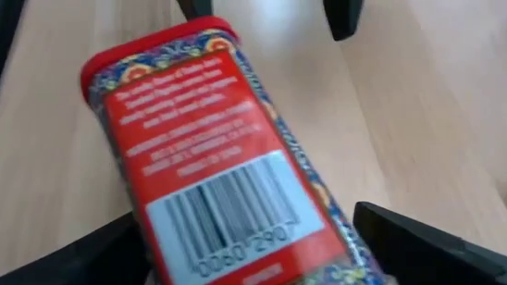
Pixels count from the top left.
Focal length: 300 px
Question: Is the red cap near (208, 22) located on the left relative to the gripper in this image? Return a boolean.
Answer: true

